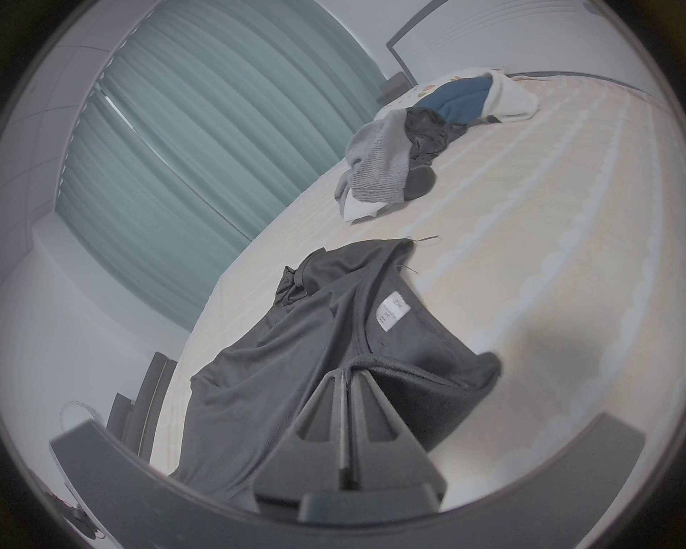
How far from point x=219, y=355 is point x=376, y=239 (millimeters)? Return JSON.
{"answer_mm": 390}

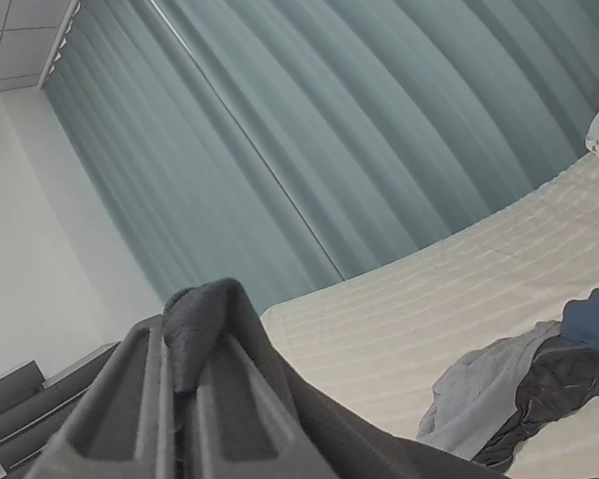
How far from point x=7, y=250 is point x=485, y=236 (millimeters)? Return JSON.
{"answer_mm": 3118}

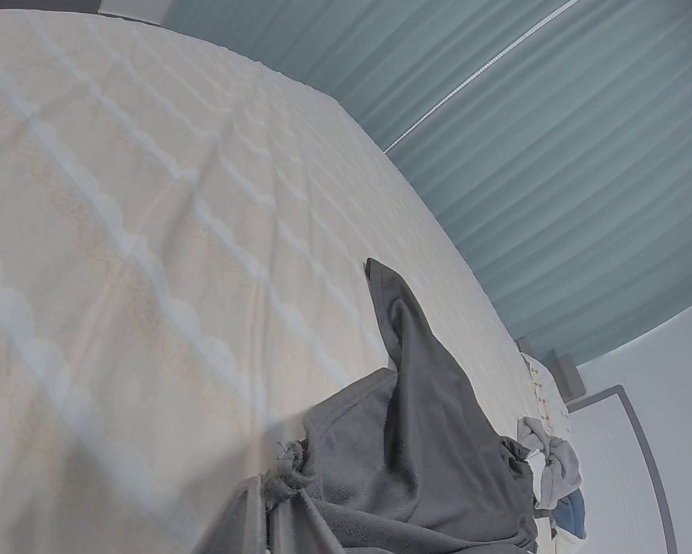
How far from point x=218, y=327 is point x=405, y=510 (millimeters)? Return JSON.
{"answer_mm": 182}

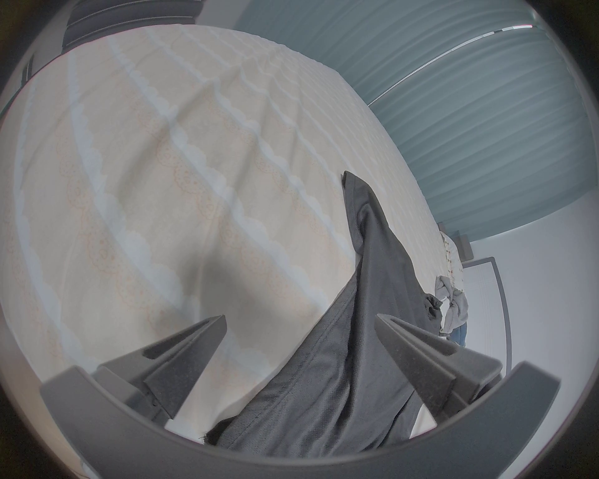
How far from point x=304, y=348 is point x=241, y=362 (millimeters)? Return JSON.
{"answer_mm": 52}

